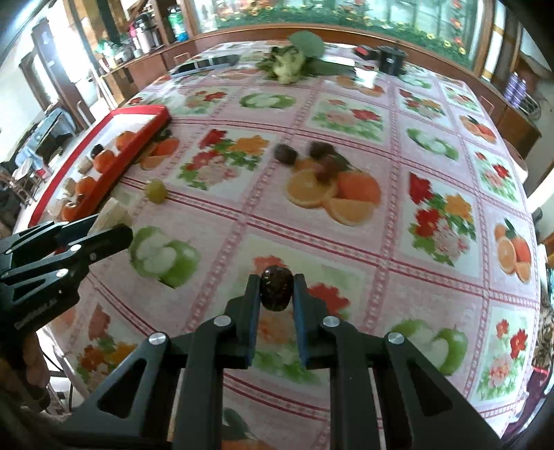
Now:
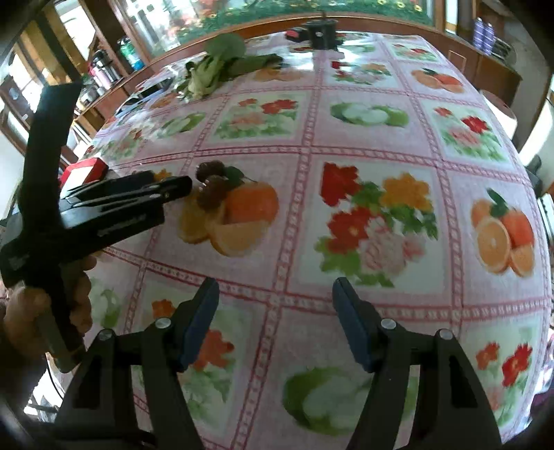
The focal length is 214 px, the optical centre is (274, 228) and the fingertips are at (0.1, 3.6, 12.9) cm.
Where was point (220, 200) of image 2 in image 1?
[330, 177]
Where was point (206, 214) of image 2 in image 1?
[318, 186]
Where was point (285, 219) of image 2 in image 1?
[386, 205]
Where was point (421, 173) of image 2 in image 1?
[467, 197]
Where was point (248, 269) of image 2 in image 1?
[361, 237]
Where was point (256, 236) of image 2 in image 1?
[366, 213]
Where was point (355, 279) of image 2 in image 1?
[433, 257]
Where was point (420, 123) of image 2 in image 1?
[466, 160]
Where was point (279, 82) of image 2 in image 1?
[360, 94]
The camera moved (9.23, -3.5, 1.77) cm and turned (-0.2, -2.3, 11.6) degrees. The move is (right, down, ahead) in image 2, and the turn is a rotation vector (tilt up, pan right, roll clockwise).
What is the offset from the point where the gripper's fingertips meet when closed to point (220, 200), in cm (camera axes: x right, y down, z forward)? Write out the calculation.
Same point in image 1: (330, 177)
Lens distortion: small
With the camera's turn undone = (330, 177) rotated by (0.2, 2.3, -11.6) degrees = (328, 164)
Parallax in x = 328 - 220 = 108 px
Pixels from centre = 328 - 274 = 54 px
Depth = (focal length × move right - pixels from centre × move ahead) / parallax = (214 × 9.23 - 54 × 1.77) / 108 = (1975.22 - 95.58) / 108 = 1879.64 / 108 = 17.4 cm
Right of the camera ≈ -4.6 cm
Down from the camera ≈ -2.4 cm
From the fingertips = (right, down, depth) - fingertips = (-4.6, -2.4, 17.4) - (0.1, 3.6, 12.9) = (-4.7, -6.0, 4.5) cm
Between the fingers? no
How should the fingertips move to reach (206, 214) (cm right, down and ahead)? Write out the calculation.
Same point in image 1: (318, 186)
Lens distortion: small
With the camera's turn undone = (318, 186) rotated by (0.2, 2.3, -11.6) degrees = (317, 176)
Parallax in x = 317 - 206 = 111 px
Pixels from centre = 317 - 274 = 43 px
Depth = (focal length × move right - pixels from centre × move ahead) / parallax = (214 × 9.23 - 43 × 1.77) / 111 = (1975.22 - 76.11) / 111 = 1899.11 / 111 = 17.1 cm
Right of the camera ≈ -5.7 cm
Down from the camera ≈ -1.1 cm
From the fingertips = (right, down, depth) - fingertips = (-5.7, -1.1, 17.1) - (0.1, 3.6, 12.9) = (-5.8, -4.7, 4.2) cm
Between the fingers? no
